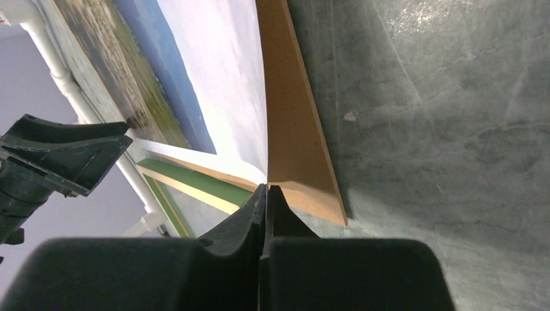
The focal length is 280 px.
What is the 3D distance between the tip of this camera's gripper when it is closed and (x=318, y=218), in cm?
3.7

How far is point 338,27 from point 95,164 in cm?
36.0

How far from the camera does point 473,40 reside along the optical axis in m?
0.069

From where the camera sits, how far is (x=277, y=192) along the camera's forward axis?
4.98 inches

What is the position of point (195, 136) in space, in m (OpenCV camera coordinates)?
(-0.070, -0.015, 0.234)

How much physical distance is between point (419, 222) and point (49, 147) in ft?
1.231

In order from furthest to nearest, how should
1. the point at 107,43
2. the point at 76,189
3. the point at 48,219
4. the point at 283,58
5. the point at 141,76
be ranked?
the point at 48,219, the point at 76,189, the point at 107,43, the point at 141,76, the point at 283,58

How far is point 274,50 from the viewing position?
0.381 feet

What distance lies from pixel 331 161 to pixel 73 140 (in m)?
0.392

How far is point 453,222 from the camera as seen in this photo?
100 mm

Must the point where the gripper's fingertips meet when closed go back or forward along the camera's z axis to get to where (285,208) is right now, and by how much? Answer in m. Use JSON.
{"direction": "back", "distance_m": 0.044}

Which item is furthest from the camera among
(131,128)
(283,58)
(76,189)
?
(131,128)

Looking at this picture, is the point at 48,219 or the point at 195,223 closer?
the point at 195,223

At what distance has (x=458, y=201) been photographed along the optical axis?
0.094 metres

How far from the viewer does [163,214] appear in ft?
1.863

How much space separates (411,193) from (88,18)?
343 mm

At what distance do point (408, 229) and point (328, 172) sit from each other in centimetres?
4.1

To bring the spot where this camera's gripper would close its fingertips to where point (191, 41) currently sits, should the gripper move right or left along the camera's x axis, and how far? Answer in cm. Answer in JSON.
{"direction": "left", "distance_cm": 4.4}

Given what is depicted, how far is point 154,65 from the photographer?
0.719 ft

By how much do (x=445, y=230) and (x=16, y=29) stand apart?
3.108ft

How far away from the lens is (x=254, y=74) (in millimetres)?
130

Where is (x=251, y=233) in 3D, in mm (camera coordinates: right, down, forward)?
(-8, 23, 83)

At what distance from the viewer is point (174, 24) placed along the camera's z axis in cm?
16.2

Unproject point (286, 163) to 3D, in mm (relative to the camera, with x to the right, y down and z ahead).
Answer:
(4, 5, 153)

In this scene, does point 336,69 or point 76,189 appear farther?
point 76,189

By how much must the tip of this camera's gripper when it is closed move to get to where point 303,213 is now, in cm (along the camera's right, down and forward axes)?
(2.0, 1.8, 2.6)

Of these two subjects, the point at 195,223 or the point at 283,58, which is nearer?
the point at 283,58
